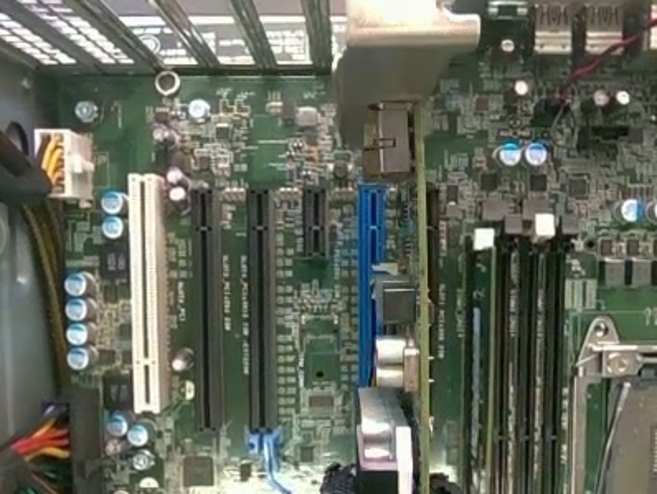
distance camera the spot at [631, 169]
Around 0.241 m
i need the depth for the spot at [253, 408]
Around 0.243 m
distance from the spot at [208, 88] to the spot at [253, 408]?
Around 0.121 m
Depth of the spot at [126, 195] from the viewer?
Around 0.247 m
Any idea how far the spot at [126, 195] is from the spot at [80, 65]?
Around 0.047 m
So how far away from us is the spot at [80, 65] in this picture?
Around 0.235 m
